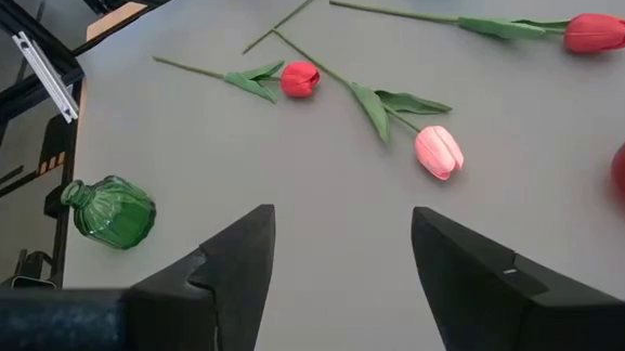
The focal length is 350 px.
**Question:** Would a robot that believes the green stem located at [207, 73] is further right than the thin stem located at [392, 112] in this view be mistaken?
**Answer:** Yes

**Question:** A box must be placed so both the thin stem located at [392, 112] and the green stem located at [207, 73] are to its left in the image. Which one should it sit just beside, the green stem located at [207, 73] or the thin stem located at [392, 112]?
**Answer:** The thin stem

